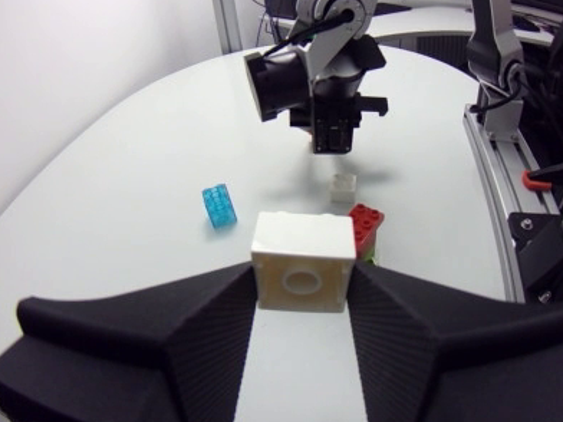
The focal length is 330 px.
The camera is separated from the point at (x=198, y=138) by 58.1 centimetres.
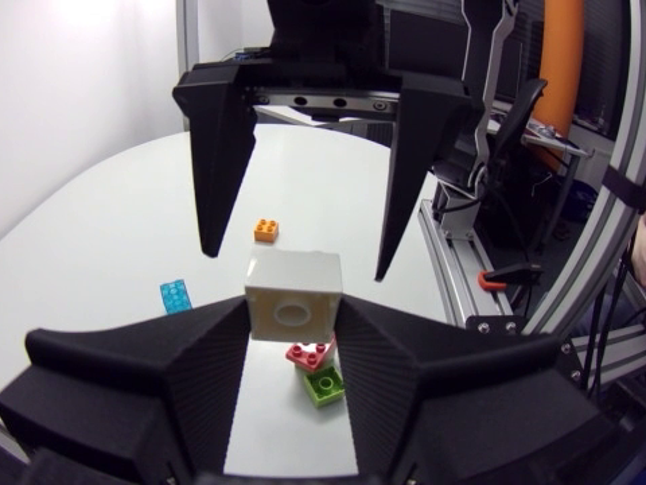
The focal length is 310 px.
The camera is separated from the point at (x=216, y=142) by 11.8 centimetres.
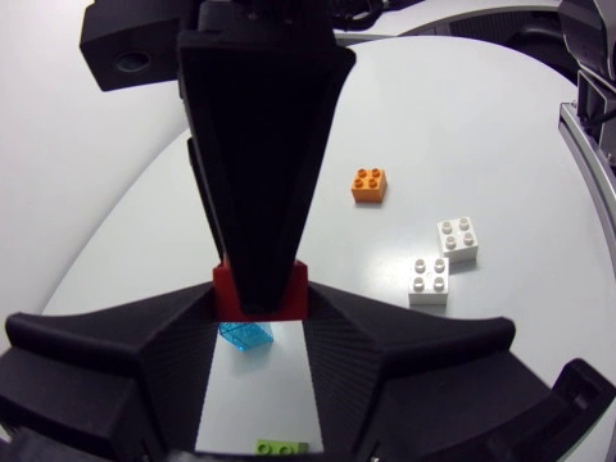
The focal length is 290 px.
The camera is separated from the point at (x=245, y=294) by 8.1 centimetres.
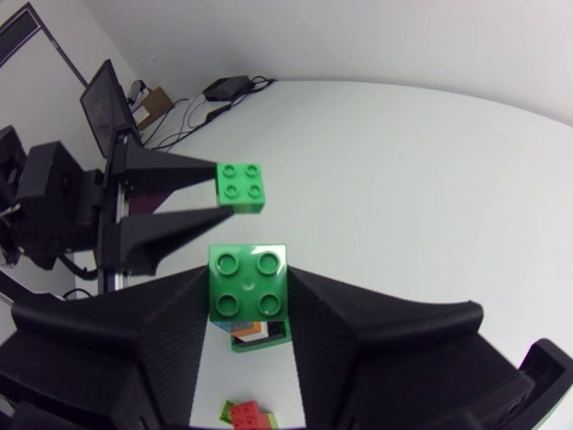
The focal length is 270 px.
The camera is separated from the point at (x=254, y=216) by 50.3 centimetres.
